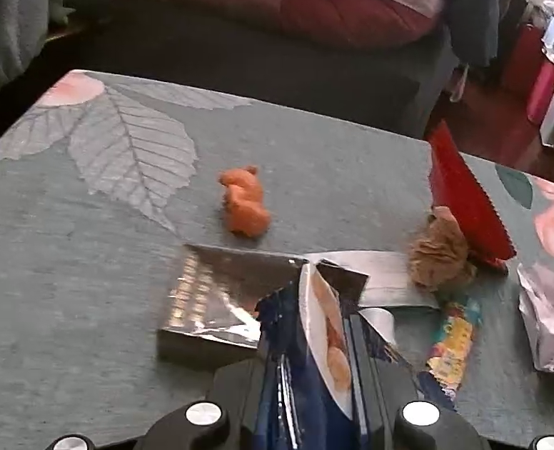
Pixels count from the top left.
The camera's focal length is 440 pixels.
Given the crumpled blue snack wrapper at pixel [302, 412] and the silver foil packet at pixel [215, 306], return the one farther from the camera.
silver foil packet
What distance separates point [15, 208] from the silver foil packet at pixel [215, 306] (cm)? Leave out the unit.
14.7
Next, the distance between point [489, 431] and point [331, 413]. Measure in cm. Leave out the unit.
15.8
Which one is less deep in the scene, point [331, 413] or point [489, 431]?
point [331, 413]
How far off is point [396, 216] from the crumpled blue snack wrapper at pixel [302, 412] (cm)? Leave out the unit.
24.1
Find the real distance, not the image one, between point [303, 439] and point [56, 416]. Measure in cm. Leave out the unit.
12.8
